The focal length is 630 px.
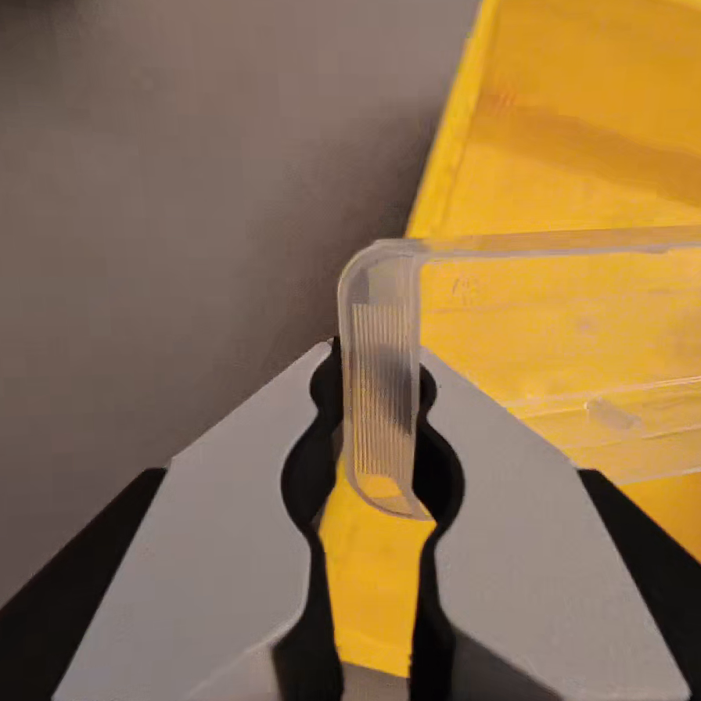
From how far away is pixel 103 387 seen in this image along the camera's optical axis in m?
0.335

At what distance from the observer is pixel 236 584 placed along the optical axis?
0.247 ft

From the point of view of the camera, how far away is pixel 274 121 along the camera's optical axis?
0.327 meters

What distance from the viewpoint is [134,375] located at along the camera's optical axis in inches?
13.15

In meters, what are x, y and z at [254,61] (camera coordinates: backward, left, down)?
(-0.327, 0.046, -0.141)

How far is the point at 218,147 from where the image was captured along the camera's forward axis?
0.329 m

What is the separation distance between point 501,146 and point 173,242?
0.172 m

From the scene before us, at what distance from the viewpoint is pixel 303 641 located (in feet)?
0.227

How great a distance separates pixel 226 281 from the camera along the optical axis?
13.01 inches

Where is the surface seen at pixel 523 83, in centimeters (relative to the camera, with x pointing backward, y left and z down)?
(-30.1, -8.2, -12.3)

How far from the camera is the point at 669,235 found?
15.0 centimetres

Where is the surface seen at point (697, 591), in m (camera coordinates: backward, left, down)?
(-0.072, -0.042, 0.029)

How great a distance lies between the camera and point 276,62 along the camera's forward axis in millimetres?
327
